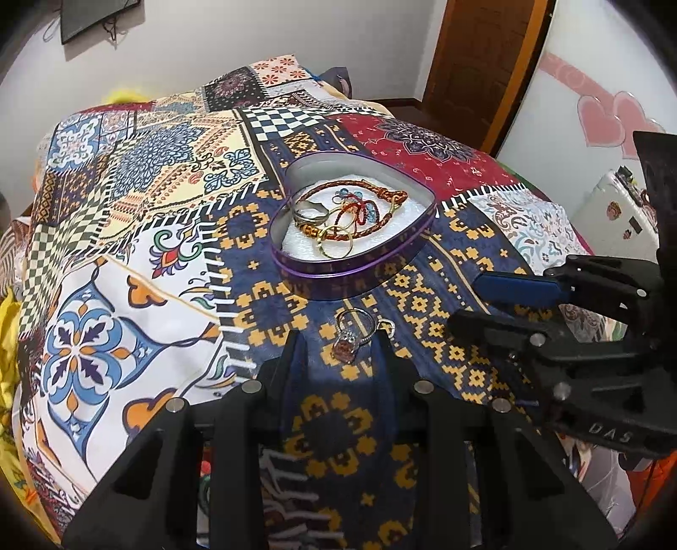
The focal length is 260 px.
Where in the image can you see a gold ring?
(337, 241)

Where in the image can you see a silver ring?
(311, 212)

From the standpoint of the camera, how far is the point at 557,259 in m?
0.151

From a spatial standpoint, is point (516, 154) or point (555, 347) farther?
point (516, 154)

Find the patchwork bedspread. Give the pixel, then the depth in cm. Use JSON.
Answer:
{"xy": [140, 237], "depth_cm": 15.7}

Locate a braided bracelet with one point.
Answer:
(360,188)

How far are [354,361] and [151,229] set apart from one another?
0.577 ft

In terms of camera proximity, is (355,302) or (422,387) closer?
(422,387)

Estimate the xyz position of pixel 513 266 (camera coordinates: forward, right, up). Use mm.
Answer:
(149, 118, 4)

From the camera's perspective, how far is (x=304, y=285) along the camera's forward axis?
0.444 ft

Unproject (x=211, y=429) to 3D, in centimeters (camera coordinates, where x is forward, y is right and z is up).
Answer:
(6.1, -3.9, -4.8)

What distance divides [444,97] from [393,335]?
6.966 feet

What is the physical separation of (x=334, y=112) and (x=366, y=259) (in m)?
0.283

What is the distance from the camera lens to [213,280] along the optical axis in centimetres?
14.8

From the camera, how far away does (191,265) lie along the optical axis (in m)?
0.152

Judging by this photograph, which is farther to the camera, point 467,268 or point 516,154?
point 516,154

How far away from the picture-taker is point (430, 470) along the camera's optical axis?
0.046 meters

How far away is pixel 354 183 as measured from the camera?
0.168 m

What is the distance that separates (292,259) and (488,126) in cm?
188.5

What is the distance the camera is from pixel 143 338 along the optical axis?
11.6cm

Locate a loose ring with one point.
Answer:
[353, 334]

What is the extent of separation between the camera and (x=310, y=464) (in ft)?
0.292
